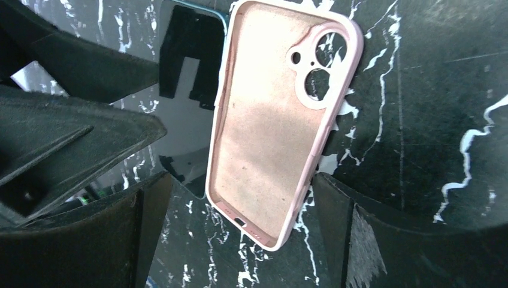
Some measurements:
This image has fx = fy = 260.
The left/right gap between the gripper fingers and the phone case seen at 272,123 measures 1.9 cm right.
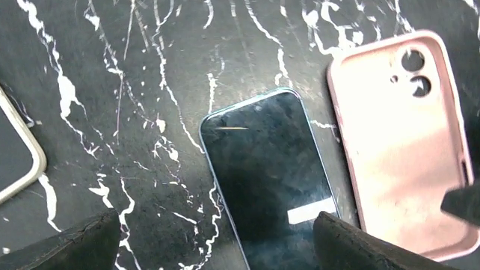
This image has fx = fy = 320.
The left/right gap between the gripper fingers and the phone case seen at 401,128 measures 12.5 cm right.
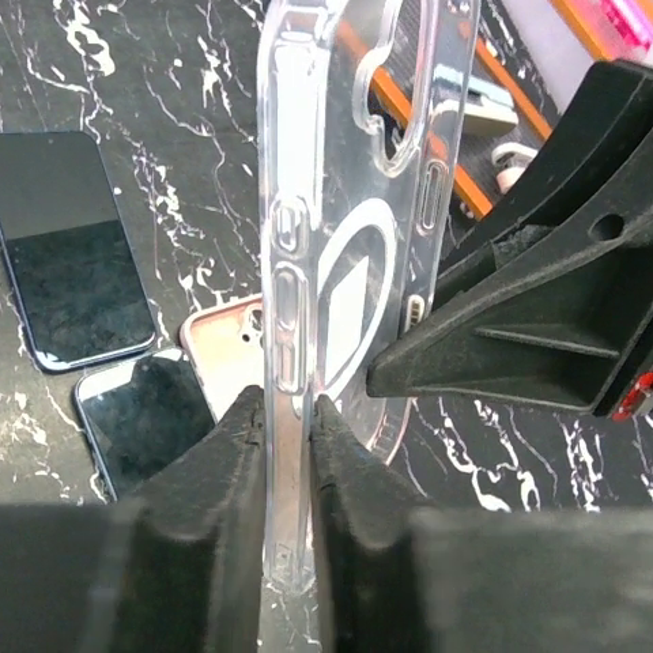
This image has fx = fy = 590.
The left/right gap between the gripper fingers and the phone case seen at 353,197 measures 1.5 cm right.
